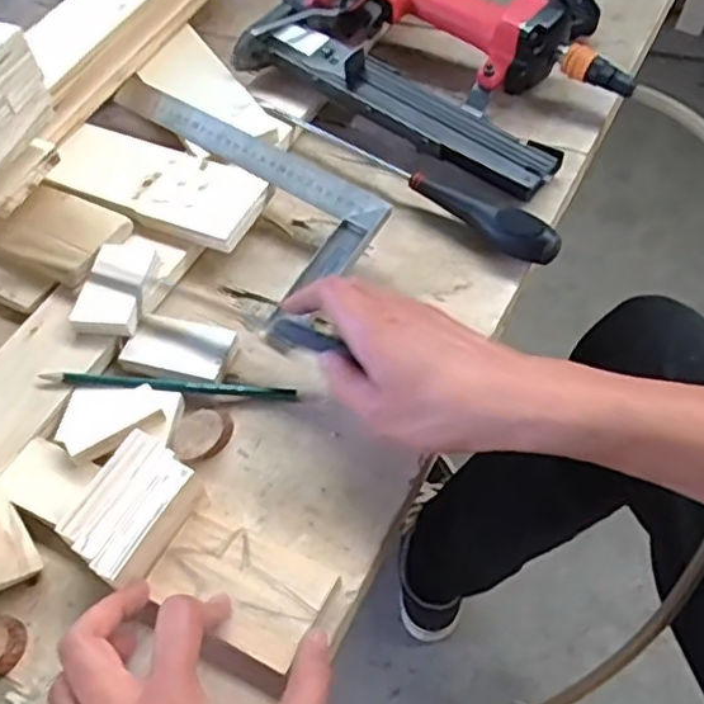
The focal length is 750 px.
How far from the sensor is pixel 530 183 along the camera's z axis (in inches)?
22.28

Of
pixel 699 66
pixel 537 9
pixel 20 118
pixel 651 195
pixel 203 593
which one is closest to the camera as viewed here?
pixel 203 593

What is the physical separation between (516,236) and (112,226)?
11.90 inches

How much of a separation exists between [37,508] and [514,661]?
75.9 cm

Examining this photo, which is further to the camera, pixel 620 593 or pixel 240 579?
pixel 620 593

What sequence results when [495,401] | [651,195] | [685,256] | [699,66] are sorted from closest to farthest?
[495,401] → [685,256] → [651,195] → [699,66]

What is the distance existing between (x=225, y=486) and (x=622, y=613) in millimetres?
797

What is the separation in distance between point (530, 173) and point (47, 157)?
1.234 feet

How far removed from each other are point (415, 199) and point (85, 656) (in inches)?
15.69

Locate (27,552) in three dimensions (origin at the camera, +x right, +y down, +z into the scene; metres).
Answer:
(-0.188, 0.116, 0.436)

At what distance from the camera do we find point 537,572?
3.538 ft

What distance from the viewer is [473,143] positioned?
0.588 meters

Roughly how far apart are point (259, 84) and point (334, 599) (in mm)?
479

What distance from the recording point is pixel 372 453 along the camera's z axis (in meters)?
0.468

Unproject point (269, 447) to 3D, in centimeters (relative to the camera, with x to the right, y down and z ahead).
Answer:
(-5.2, 6.0, 47.7)

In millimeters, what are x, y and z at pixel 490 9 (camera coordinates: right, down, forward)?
(118, -293, 635)

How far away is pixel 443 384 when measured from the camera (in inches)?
15.24

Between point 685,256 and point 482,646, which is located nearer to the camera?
point 482,646

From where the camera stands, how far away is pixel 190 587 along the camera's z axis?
0.417 meters

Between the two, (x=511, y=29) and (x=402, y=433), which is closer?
(x=402, y=433)

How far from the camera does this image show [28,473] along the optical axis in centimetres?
46.3

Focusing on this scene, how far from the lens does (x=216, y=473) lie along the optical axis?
468mm

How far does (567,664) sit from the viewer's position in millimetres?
1011
